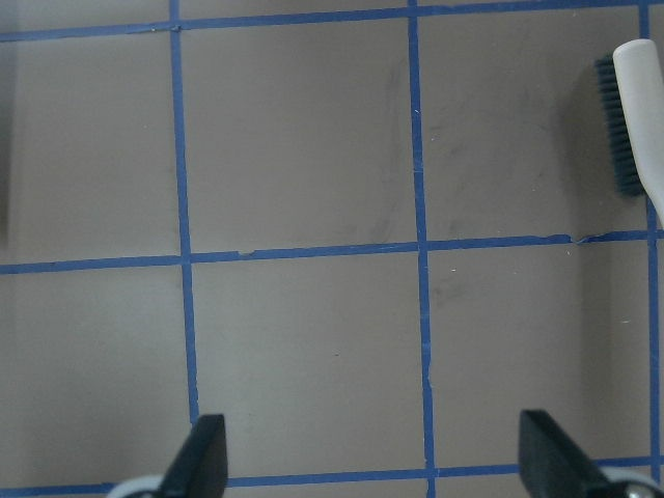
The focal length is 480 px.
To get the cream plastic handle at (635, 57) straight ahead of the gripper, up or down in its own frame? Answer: up
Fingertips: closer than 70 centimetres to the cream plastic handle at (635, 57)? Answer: yes
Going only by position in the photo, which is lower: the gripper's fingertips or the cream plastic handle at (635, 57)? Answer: the gripper's fingertips
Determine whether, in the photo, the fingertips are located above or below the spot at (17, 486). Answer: above
